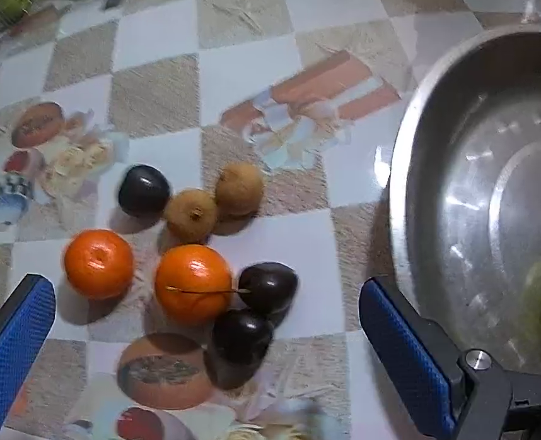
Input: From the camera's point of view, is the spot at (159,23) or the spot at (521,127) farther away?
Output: spot at (159,23)
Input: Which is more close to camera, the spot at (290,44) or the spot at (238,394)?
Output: spot at (238,394)
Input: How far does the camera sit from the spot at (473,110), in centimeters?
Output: 19.1
